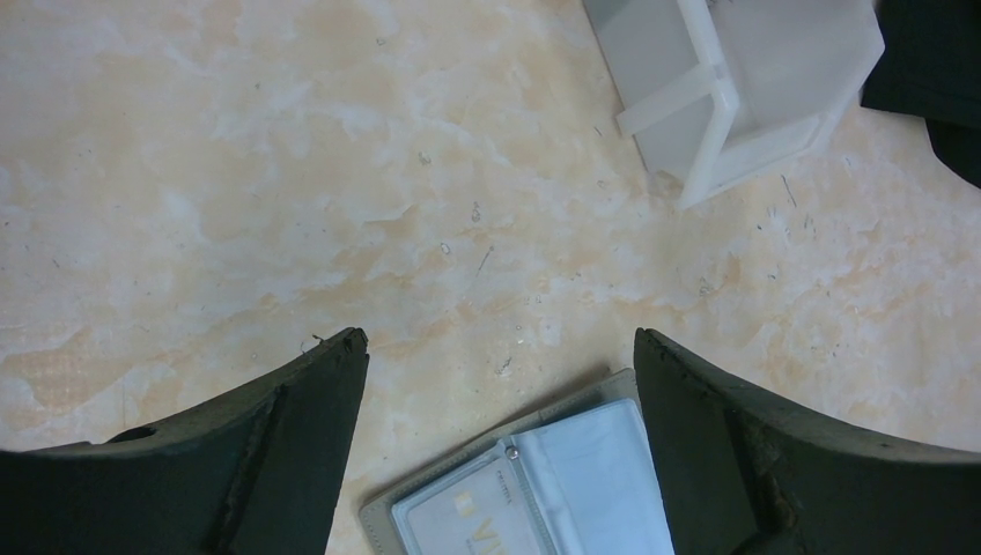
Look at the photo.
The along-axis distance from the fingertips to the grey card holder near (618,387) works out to 48 millimeters.
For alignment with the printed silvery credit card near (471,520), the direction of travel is left.
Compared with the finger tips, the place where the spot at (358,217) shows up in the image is higher.
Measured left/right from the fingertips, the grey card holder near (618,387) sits 65 millimeters right.
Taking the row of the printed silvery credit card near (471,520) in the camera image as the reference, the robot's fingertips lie above it.
